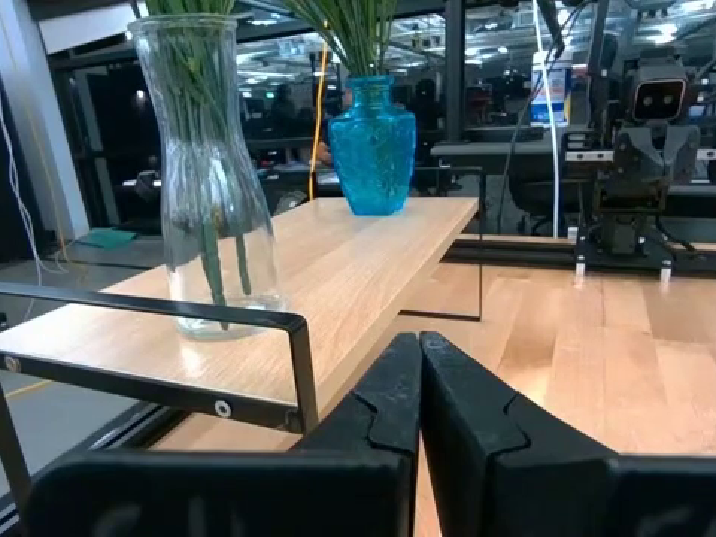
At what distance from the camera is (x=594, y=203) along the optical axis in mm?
679

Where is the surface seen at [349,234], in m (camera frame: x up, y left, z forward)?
(0.029, 0.007, 0.424)

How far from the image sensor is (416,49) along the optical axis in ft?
10.342

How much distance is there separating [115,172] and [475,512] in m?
4.870

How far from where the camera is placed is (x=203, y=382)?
20.2 centimetres

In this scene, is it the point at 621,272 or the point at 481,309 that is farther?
the point at 621,272

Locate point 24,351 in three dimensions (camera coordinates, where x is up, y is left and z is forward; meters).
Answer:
(-0.042, 0.169, 0.242)

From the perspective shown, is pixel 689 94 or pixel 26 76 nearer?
pixel 689 94

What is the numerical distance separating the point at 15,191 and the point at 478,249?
402.0 cm

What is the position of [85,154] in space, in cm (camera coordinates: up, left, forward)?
(102.8, 245.2, 433.9)

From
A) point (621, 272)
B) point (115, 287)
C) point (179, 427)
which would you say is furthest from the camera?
point (621, 272)

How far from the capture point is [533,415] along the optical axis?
6.7cm

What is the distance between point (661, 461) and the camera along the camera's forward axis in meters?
0.035

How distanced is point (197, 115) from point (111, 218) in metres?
4.836

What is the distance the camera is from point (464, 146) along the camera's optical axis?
113.1 centimetres

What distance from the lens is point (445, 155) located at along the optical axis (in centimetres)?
114.5

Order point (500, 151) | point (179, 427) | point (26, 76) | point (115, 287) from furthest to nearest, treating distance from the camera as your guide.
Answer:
point (26, 76)
point (500, 151)
point (179, 427)
point (115, 287)

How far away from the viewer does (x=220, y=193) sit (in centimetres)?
22.0

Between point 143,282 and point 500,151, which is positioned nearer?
point 143,282

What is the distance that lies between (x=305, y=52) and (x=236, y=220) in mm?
3570

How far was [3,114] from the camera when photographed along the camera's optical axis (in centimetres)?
356.4

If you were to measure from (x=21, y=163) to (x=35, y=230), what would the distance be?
0.528 m

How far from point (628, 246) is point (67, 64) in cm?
477.5
